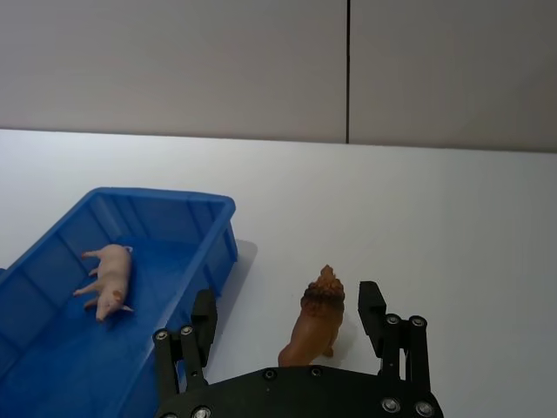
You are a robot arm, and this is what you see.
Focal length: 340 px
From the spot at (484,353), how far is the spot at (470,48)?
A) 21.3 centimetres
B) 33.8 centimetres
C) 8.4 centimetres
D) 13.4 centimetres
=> B
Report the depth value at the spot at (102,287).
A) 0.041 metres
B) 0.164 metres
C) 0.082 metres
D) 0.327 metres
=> D
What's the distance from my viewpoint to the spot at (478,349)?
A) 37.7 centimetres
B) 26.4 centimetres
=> B
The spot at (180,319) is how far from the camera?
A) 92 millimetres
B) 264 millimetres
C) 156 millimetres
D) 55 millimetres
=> B
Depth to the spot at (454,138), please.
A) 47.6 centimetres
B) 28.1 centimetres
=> A
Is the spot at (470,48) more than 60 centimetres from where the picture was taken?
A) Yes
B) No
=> B
